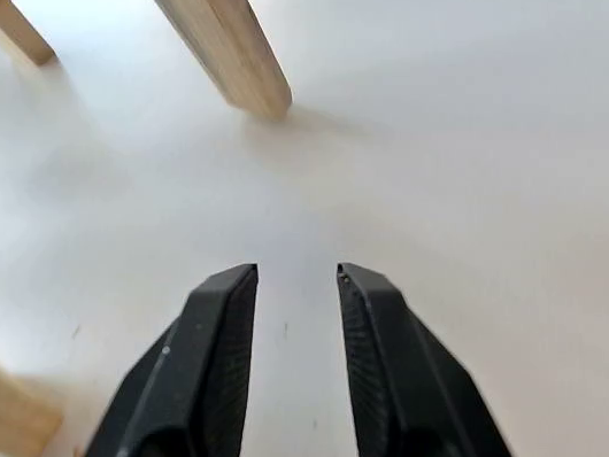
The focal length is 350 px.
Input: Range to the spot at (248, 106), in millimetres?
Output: 194 millimetres
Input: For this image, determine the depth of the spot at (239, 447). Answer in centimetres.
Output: 7.0 centimetres
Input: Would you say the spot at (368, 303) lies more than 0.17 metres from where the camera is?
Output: no
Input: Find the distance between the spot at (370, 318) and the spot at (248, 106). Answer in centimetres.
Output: 15.7 centimetres
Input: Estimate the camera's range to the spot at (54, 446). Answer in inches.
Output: 4.7 inches
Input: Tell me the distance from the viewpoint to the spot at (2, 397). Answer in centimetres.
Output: 11.2 centimetres
